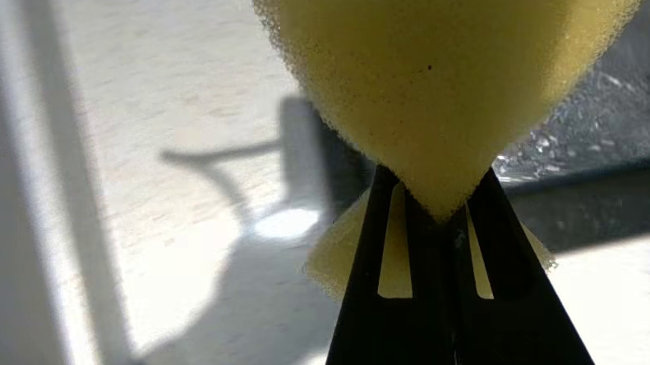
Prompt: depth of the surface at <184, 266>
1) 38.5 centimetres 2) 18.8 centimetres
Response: 1)

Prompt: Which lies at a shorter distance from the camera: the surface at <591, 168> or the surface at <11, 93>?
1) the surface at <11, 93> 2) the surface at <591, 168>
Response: 1)

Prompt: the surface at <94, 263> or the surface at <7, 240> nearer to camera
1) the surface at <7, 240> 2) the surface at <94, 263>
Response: 1)

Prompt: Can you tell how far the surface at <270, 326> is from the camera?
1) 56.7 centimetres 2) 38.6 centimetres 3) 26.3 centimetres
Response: 2)

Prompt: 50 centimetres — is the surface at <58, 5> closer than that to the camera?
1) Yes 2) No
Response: 1)

